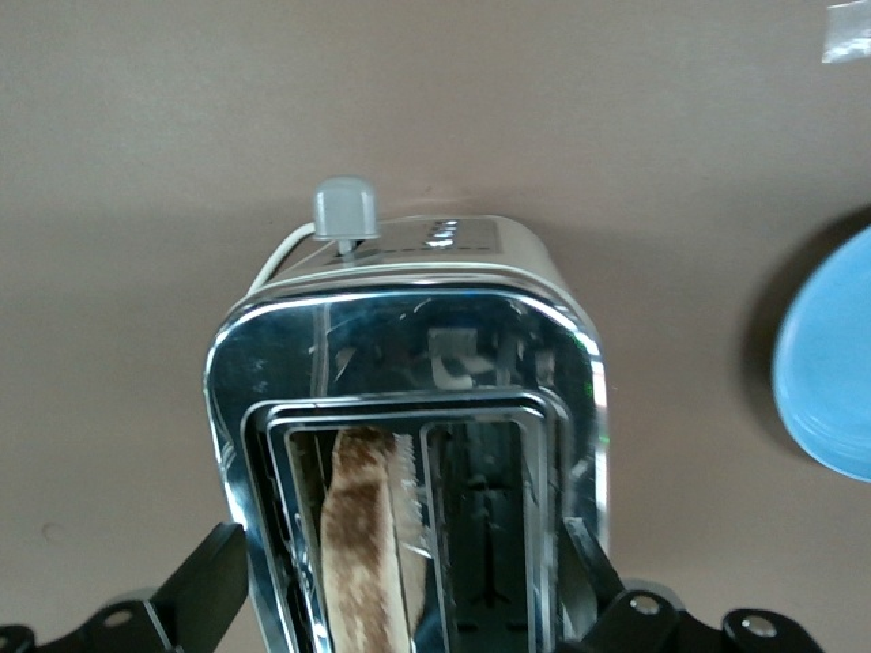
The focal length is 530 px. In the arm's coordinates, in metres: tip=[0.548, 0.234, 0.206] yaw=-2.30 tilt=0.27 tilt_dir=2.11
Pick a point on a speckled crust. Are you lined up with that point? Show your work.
Speckled crust: at (358, 536)
Going straight down, the gripper lands at: (420, 463)
Error right in the image ~ -0.016 m
Error up in the image ~ -0.006 m
Image right, in the arm's axes = (cos(yaw), sin(yaw)) = (cos(-2.30), sin(-2.30)) = (-0.666, -0.746)
Image up, in the arm's axes = (-sin(yaw), cos(yaw)) = (0.746, -0.666)
Move = error right * image right + error up * image up = -0.016 * (-0.666, -0.746) + (-0.006) * (0.746, -0.666) = (0.006, 0.016) m
Goal = tip + move = (0.548, 0.234) + (0.006, 0.016) = (0.554, 0.250) m
Distance to move = sqrt(0.006**2 + 0.016**2) = 0.017 m
Lined up (within 0.02 m)? 0.017 < 0.02, so yes
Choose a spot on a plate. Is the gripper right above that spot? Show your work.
Plate: at (824, 339)
Going straight down, the gripper lands at: (420, 463)
Error right in the image ~ 0.249 m
Error up in the image ~ -0.013 m (measured parallel to the ground, though from here the point appears above the landing spot)
Image right, in the arm's axes = (cos(yaw), sin(yaw)) = (cos(-2.30), sin(-2.30)) = (-0.666, -0.746)
Image up, in the arm's axes = (-sin(yaw), cos(yaw)) = (0.746, -0.666)
Move = error right * image right + error up * image up = 0.249 * (-0.666, -0.746) + (-0.013) * (0.746, -0.666) = (-0.176, -0.177) m
Goal = tip + move = (0.548, 0.234) + (-0.176, -0.177) = (0.372, 0.057) m
Distance to move = sqrt((-0.176)**2 + (-0.177)**2) = 0.250 m
Lined up (within 0.02 m)? 0.250 >= 0.02, so no
